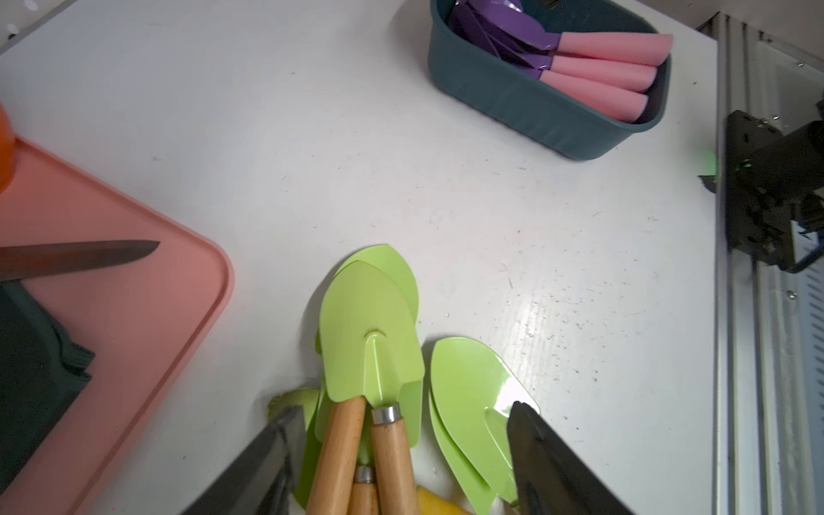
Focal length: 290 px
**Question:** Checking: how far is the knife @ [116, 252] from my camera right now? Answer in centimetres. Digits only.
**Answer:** 21.7

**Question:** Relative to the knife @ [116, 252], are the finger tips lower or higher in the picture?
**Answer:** lower

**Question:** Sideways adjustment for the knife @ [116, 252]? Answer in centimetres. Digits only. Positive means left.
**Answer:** 21.8

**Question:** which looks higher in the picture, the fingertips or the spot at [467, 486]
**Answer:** the fingertips

